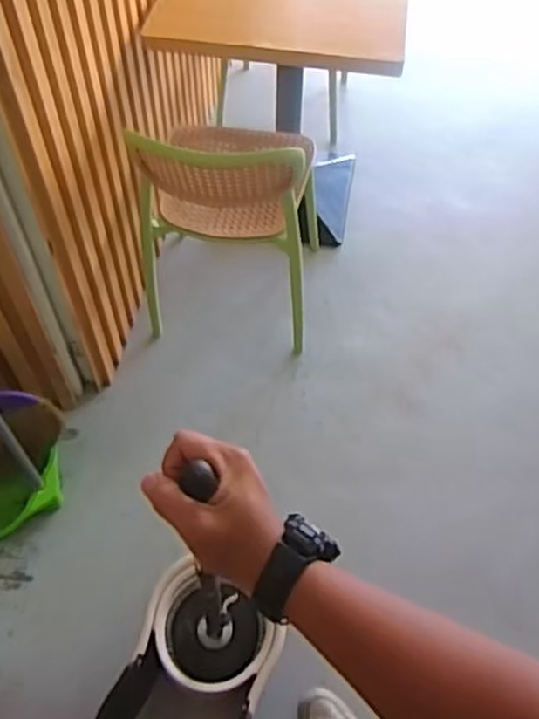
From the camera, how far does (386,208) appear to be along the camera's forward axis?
2076 mm

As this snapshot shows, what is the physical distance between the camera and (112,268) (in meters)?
1.65

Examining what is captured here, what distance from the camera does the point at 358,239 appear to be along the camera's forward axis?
200.0cm

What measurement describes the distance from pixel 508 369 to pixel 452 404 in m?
0.17

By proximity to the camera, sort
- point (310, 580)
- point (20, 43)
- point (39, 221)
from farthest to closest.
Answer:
point (39, 221)
point (20, 43)
point (310, 580)

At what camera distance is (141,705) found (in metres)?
1.39

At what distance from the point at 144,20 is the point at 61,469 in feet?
3.44

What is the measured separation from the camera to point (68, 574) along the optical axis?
1570mm

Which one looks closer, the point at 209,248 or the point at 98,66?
the point at 98,66

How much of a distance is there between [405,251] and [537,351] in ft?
1.48

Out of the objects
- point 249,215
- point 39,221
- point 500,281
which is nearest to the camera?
point 39,221

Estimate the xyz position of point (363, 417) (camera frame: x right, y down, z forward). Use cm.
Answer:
(23.6, 12.4, 177.8)

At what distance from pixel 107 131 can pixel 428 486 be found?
3.662ft

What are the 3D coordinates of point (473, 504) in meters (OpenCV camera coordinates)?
(0.484, 0.322, 1.715)

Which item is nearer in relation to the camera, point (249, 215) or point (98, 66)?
point (98, 66)

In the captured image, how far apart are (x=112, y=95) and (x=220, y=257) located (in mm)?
614

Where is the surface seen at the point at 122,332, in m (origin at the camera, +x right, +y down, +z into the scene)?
(-0.382, -0.091, 1.823)

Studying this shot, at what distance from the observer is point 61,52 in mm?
1165

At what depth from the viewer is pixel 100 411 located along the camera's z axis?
69.33 inches

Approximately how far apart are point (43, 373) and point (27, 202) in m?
0.51

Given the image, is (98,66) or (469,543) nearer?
(98,66)

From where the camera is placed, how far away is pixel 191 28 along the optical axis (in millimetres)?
1572

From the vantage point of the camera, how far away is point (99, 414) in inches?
69.20
